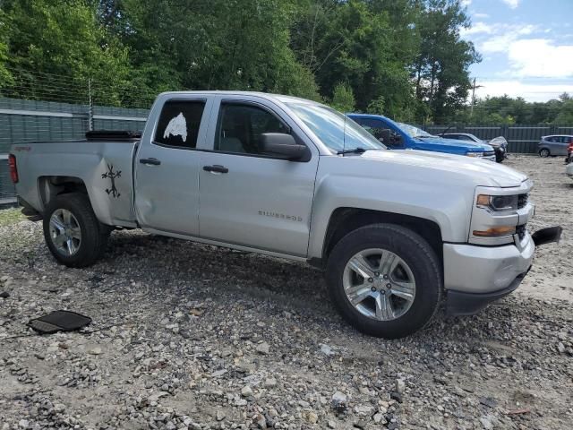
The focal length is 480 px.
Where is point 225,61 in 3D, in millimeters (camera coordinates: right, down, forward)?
(-2937, -7354, 22953)

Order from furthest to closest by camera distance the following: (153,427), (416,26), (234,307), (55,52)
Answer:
(416,26) > (55,52) > (234,307) > (153,427)

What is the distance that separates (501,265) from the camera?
342cm

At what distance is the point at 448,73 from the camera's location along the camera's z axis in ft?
176

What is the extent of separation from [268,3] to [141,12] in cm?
590

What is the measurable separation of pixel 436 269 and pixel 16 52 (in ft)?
54.4

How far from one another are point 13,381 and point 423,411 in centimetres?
263

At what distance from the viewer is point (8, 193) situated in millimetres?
9625

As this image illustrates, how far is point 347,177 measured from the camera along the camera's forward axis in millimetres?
3828

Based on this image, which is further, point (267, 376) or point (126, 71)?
point (126, 71)

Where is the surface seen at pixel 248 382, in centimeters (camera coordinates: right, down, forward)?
(-25, 110, 315)

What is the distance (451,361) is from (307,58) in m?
32.8

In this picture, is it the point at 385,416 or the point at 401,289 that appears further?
the point at 401,289

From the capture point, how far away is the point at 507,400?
306 centimetres

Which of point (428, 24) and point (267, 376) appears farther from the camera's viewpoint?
point (428, 24)

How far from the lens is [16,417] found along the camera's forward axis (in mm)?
2732

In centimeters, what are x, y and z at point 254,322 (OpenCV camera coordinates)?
(-27, 92, 408)

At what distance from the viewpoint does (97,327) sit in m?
3.96

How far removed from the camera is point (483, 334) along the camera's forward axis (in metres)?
3.99

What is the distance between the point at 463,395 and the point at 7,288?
170 inches

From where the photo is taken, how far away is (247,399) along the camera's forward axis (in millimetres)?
2979

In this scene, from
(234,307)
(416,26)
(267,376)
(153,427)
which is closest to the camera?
(153,427)

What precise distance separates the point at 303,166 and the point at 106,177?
2.29 m
